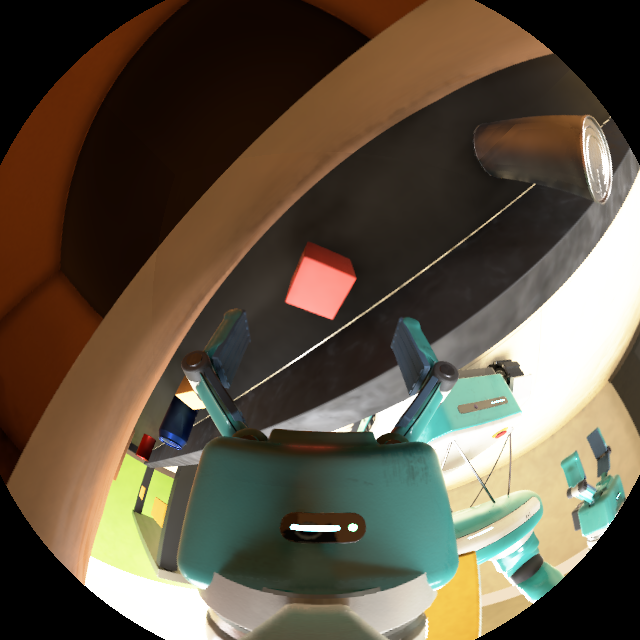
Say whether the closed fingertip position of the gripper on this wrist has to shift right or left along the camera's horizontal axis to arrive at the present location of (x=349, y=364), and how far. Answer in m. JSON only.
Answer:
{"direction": "right", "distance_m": 0.030}

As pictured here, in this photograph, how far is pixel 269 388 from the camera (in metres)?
0.315

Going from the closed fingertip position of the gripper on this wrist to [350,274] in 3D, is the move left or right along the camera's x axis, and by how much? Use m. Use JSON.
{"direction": "right", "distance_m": 0.025}

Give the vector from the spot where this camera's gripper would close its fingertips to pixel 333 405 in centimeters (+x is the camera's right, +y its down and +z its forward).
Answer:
(1.3, 8.4, 7.4)

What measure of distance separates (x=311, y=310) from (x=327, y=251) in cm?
6.3

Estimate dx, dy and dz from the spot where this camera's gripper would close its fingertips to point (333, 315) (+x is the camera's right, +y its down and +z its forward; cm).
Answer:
(1.2, -1.0, 6.9)

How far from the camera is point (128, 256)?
0.687 ft

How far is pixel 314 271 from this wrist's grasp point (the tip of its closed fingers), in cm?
6.3

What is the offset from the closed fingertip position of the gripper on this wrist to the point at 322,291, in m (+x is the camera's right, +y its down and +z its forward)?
(0.001, -0.031, 0.054)

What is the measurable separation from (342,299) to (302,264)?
49 millimetres

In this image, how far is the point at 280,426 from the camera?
24.4 centimetres

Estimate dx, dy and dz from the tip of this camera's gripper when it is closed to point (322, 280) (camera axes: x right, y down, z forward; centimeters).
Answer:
(0.1, -4.0, 4.8)

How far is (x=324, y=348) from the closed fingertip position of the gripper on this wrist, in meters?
0.145

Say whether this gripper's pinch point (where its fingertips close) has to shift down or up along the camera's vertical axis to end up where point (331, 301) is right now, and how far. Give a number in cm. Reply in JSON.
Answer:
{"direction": "up", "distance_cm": 2.2}

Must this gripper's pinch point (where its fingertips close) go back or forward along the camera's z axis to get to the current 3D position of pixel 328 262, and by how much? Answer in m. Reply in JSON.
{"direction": "forward", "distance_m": 0.046}

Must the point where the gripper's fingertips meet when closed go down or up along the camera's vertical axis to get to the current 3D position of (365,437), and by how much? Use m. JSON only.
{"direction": "down", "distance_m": 0.030}

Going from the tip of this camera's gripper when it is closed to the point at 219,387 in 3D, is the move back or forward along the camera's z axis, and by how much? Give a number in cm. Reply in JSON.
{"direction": "back", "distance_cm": 5.7}

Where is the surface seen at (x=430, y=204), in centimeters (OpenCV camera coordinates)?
(11.6, -12.1, 18.1)

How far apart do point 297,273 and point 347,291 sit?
0.047m

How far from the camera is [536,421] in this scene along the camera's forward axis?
1032 mm
